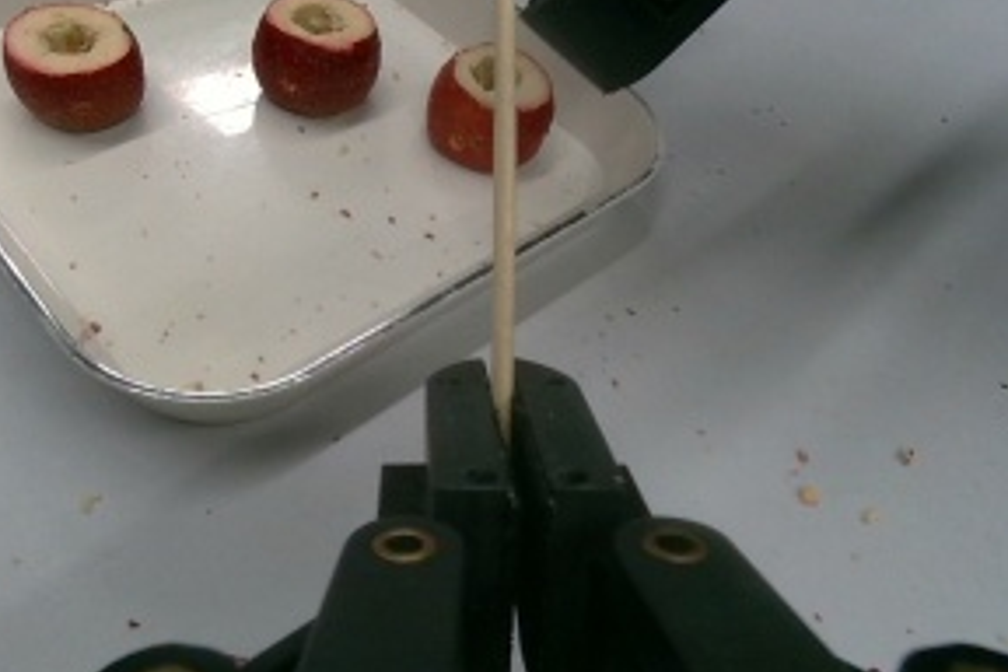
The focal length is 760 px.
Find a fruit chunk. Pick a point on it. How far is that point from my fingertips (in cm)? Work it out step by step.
Where the fingertips would meet: pixel (481, 432), depth ≈ 11.4 cm
Fruit chunk: pixel (75, 57), depth ≈ 16.4 cm
Forward = object depth - fingertip depth = 16.4 - 11.4 = 5.0 cm
Right of the fingertips ≈ -8.4 cm
Down from the fingertips ≈ -7.8 cm
Distance = √(forward² + right² + down²) = √(5.0² + (-8.4)² + (-7.8)²) = 12.5 cm
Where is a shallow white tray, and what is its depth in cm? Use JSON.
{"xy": [229, 239], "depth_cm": 16.4}
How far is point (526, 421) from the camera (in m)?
0.086
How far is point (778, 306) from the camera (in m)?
0.184
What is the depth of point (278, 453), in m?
0.140
